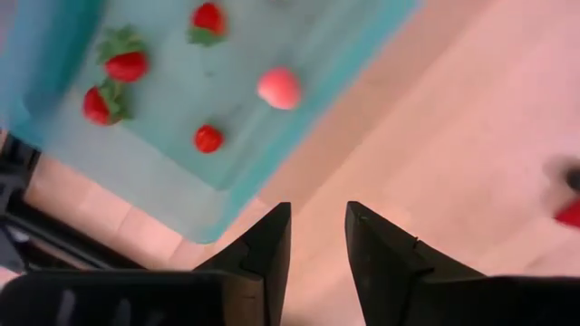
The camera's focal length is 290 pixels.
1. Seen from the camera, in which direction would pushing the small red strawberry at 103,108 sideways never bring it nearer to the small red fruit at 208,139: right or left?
Left
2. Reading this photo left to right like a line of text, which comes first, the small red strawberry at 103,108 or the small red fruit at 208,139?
The small red strawberry
